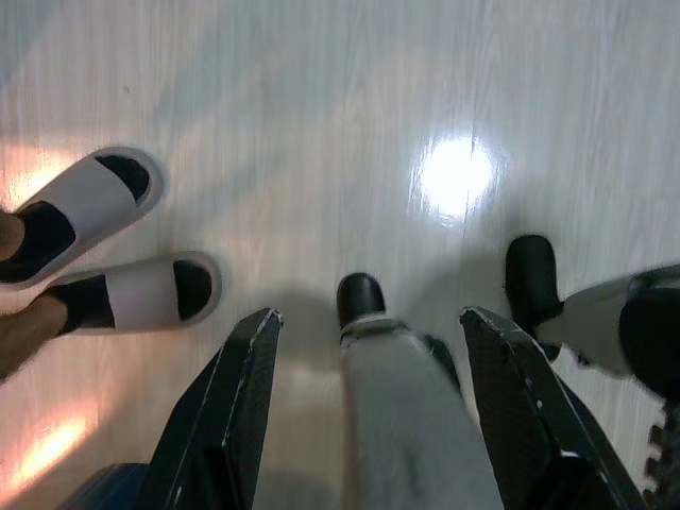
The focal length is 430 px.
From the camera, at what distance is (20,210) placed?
464 mm

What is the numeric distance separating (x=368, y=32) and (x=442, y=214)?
0.885ft

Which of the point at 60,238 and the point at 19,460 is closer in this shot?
the point at 60,238

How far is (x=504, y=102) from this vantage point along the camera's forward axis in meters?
0.610

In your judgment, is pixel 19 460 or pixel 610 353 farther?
pixel 19 460

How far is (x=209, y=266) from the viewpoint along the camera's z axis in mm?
580

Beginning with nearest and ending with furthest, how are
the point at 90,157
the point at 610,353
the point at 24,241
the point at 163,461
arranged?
1. the point at 163,461
2. the point at 610,353
3. the point at 24,241
4. the point at 90,157

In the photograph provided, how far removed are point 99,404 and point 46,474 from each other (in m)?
0.129

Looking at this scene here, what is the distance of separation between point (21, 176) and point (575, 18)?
0.791 meters

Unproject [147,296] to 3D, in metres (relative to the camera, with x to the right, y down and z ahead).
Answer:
(-0.247, 0.056, 0.541)

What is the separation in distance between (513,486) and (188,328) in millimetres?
587

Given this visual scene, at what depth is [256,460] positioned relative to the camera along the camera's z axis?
0.275ft

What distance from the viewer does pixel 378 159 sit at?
1.989 ft

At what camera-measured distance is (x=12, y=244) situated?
0.426 m

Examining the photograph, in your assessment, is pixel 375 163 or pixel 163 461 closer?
pixel 163 461

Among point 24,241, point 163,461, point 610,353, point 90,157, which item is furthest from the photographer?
point 90,157

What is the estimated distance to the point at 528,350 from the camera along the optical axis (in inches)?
3.32

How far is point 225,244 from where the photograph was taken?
601mm

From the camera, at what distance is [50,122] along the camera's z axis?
57.1cm

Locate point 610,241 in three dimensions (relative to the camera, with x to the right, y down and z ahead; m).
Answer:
(0.392, -0.016, 0.631)

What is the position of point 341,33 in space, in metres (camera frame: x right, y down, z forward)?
(-0.003, -0.298, 0.587)

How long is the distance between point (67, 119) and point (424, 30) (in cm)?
49.7

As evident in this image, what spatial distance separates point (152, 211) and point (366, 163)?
0.990ft
